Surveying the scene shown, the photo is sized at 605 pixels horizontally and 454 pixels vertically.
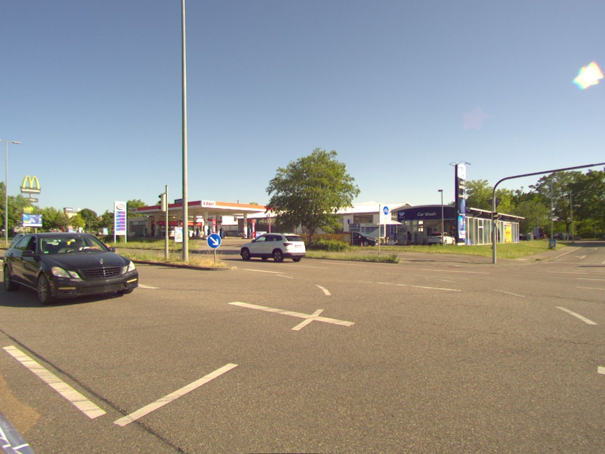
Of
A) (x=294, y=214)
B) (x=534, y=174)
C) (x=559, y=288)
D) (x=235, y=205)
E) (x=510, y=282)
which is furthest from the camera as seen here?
(x=235, y=205)

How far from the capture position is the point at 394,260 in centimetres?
2369

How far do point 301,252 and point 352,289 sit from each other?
32.8ft

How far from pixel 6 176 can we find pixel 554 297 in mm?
44536

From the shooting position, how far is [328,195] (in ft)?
102

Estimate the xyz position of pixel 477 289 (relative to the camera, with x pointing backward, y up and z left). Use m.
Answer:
(-10.17, -1.60, -4.62)

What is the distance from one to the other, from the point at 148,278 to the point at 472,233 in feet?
124

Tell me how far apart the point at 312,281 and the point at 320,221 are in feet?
76.2

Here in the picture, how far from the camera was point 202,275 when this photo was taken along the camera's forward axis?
12853 mm

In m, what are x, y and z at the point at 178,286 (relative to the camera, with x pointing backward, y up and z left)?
(-10.22, -1.58, 3.40)

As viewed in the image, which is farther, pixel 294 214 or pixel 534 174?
pixel 294 214

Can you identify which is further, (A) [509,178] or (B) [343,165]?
(B) [343,165]

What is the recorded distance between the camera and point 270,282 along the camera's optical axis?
36.2ft

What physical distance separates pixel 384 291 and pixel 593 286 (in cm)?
737

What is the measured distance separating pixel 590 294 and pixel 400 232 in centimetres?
3242

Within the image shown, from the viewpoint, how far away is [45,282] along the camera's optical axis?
7958mm

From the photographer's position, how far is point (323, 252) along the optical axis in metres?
20.3

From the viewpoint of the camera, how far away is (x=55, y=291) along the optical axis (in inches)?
317

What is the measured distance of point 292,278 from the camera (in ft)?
40.4

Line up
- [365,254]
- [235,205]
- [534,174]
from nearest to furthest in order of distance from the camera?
[534,174], [365,254], [235,205]

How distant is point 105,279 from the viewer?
8761 mm

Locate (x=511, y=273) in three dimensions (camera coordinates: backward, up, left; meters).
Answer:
(-17.15, -2.00, -9.29)

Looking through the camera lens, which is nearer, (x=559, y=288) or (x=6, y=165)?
(x=559, y=288)
